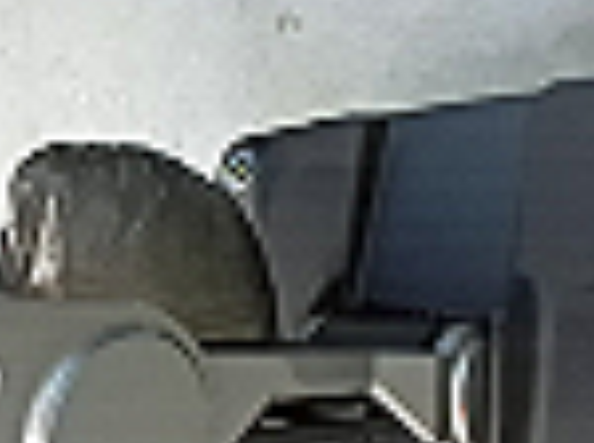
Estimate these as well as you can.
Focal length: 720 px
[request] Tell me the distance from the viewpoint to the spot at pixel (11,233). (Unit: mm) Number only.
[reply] 555
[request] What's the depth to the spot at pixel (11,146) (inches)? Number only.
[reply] 64.6
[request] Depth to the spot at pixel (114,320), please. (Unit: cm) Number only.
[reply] 31.0
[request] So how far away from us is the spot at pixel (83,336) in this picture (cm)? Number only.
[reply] 29.7
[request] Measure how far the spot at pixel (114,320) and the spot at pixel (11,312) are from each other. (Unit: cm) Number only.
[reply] 4.5
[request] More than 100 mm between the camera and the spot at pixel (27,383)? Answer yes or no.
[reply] yes
